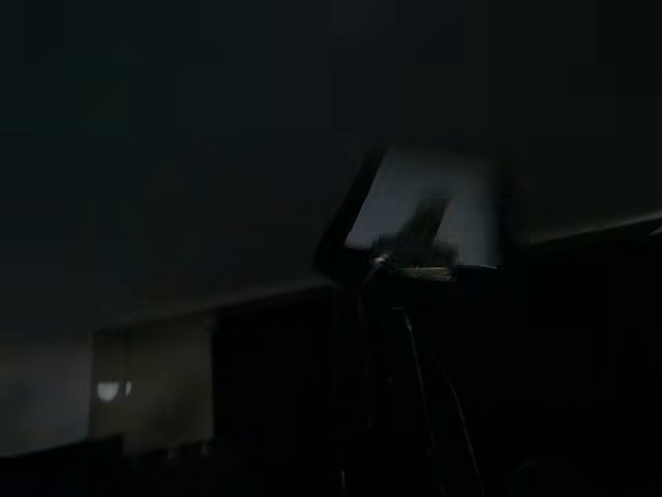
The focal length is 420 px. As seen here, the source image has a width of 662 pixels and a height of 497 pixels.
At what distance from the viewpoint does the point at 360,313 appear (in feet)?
0.28

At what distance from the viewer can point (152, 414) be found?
29.54 inches

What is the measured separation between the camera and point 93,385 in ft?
2.48

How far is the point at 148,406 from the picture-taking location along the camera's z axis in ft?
2.48

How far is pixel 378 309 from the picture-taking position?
88mm

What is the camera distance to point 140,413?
2.470ft

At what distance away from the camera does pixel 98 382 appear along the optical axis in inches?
30.16
